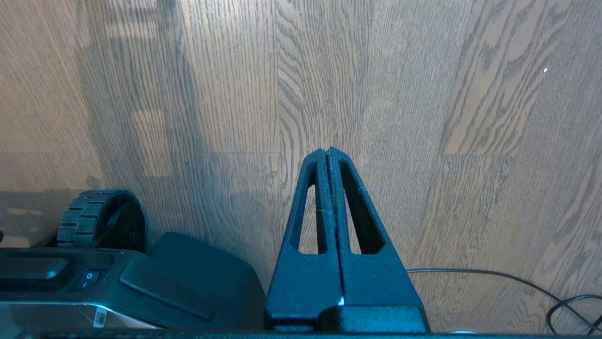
Query: Tell me whether pixel (201, 222) is closer to the camera than pixel (426, 49). Yes or no?
Result: no
Query: Where along the depth axis is pixel (131, 222), counting from the camera?
Result: 0.498m
Query: Say which is nearer to the lens: pixel (60, 166) or pixel (494, 52).
Result: pixel (494, 52)
Query: How much distance separates the camera from pixel (208, 168)?
Result: 0.500m
Query: What depth would a depth sensor at the camera report for pixel (581, 130)?
Result: 0.452m
